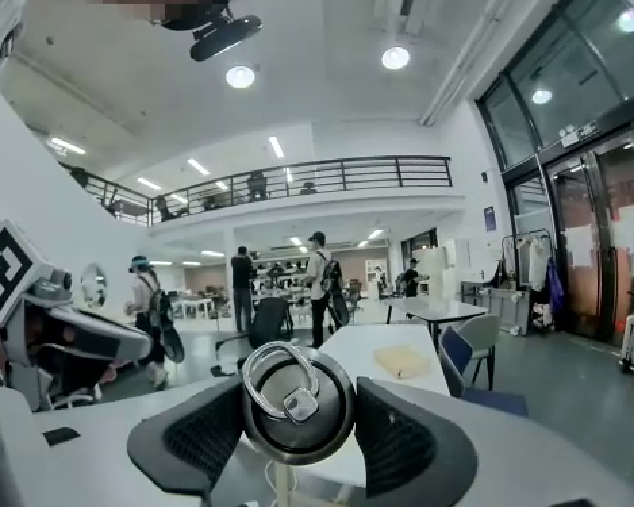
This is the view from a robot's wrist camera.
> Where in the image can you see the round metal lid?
[296, 402]
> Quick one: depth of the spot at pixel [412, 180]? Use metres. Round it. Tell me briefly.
From the viewpoint of this photo, the spot at pixel [412, 180] is 4.5 m away.
